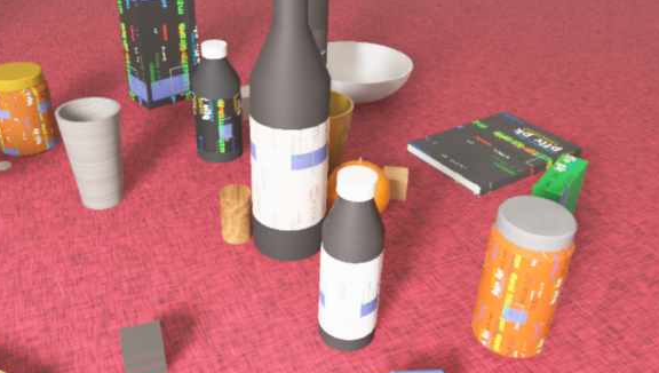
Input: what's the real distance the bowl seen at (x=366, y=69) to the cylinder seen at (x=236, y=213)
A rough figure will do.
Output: Approx. 51 centimeters.
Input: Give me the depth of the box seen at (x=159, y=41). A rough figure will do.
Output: Approx. 87 centimeters.
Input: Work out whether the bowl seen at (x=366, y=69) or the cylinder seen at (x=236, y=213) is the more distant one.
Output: The bowl.
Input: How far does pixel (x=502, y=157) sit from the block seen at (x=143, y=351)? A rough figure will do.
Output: Approx. 53 centimeters.
